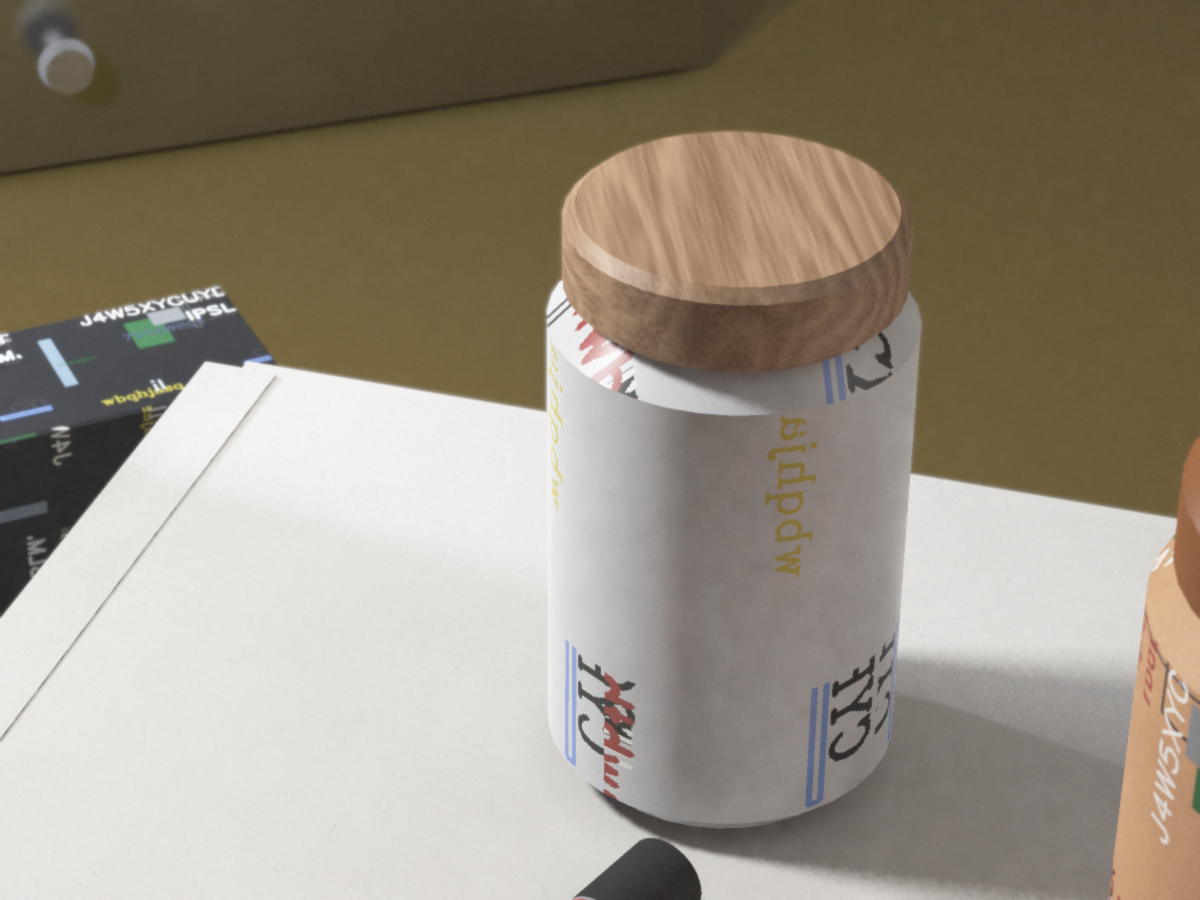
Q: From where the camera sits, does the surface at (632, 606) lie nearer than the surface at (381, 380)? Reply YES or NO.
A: YES
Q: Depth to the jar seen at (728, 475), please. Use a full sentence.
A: In this image, the depth of the jar seen at (728, 475) is roughly 48.2 cm.
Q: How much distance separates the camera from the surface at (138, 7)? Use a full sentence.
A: The distance from the camera to the surface at (138, 7) is 156.9 cm.
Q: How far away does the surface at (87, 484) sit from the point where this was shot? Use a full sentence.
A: The surface at (87, 484) has a depth from the camera of 89.4 cm.
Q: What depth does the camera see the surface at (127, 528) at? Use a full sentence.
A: Seen from the camera, the surface at (127, 528) lies at a depth of 60.1 cm.
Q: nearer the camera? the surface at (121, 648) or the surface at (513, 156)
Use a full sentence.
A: Of the surface at (121, 648) and the surface at (513, 156), the lower depth value goes to the surface at (121, 648).
